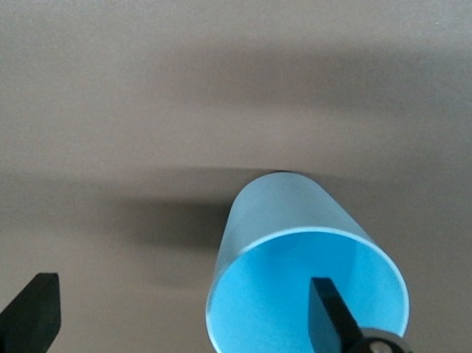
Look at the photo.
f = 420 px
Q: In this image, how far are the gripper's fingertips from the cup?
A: Around 4.5 cm, I'd say.
